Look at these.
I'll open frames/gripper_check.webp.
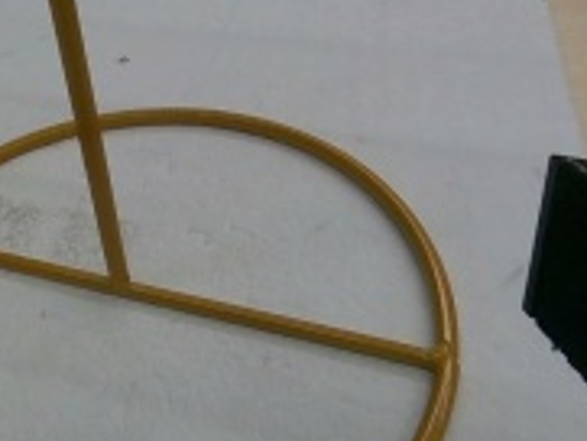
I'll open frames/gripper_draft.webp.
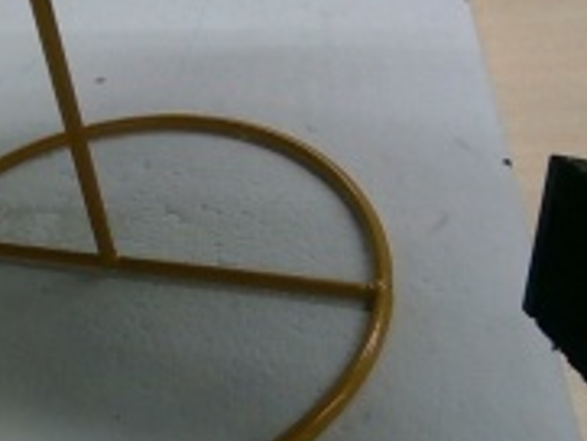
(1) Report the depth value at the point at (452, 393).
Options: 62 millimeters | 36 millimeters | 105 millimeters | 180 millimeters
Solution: 180 millimeters
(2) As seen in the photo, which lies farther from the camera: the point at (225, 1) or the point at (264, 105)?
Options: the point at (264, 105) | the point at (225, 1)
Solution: the point at (225, 1)
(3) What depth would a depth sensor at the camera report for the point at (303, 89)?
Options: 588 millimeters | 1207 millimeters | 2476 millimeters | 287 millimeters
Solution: 287 millimeters
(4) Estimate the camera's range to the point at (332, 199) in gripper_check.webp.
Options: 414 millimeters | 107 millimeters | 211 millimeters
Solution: 211 millimeters
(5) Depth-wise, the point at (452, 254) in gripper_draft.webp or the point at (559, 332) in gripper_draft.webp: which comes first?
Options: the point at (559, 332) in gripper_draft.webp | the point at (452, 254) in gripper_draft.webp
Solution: the point at (559, 332) in gripper_draft.webp
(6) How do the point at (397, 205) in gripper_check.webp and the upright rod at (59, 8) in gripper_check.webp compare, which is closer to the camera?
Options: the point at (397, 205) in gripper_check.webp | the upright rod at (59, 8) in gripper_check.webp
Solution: the upright rod at (59, 8) in gripper_check.webp
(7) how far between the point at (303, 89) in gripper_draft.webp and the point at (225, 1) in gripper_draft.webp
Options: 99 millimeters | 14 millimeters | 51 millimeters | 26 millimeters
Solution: 99 millimeters
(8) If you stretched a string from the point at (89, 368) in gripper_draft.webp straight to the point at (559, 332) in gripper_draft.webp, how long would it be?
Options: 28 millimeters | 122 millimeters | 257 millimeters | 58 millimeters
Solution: 122 millimeters
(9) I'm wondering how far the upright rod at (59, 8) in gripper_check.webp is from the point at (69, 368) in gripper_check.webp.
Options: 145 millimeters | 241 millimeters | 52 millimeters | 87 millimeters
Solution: 87 millimeters
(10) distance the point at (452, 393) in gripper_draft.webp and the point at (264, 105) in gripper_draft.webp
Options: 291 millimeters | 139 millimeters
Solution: 139 millimeters
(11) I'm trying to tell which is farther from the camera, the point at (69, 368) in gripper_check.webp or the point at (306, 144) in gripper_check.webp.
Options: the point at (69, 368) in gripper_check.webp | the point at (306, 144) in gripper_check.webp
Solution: the point at (306, 144) in gripper_check.webp
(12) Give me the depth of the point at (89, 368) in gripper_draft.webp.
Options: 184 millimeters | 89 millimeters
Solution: 184 millimeters
